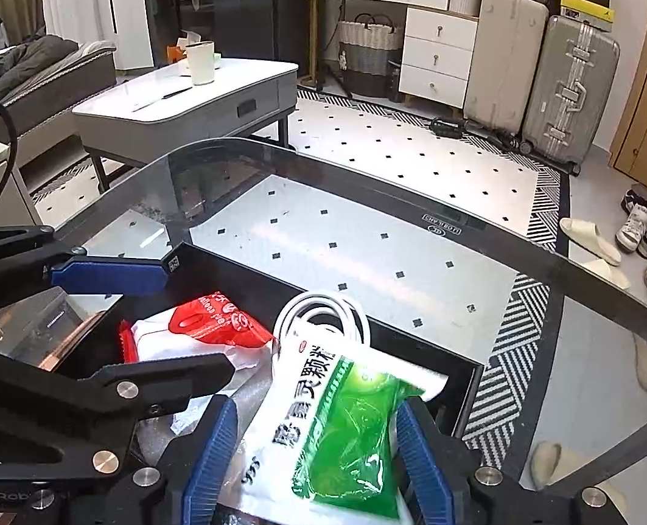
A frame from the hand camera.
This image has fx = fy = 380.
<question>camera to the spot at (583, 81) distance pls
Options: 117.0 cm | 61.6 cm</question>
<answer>117.0 cm</answer>
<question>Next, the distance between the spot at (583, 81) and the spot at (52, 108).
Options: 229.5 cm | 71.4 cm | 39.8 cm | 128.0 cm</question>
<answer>229.5 cm</answer>
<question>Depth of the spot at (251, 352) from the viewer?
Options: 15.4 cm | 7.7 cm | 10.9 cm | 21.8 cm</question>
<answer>15.4 cm</answer>
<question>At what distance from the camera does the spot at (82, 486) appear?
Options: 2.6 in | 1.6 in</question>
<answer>2.6 in</answer>
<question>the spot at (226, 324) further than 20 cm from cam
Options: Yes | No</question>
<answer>No</answer>
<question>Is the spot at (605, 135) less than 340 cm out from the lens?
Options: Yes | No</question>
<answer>Yes</answer>
